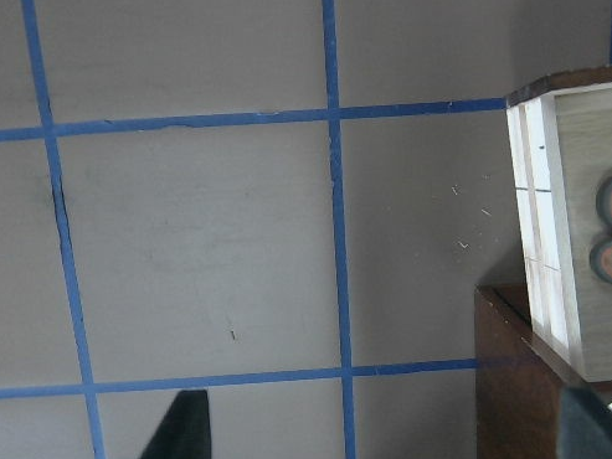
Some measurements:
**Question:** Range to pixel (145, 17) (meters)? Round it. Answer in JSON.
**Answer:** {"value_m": 0.48}

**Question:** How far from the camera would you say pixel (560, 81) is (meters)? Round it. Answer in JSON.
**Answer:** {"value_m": 0.33}

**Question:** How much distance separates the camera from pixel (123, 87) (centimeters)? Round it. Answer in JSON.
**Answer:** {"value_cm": 49}

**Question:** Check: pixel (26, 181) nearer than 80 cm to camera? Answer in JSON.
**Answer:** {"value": true}

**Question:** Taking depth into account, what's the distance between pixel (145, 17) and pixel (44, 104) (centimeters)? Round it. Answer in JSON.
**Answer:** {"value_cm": 11}

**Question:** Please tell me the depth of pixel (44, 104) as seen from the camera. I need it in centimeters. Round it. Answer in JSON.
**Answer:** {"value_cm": 49}

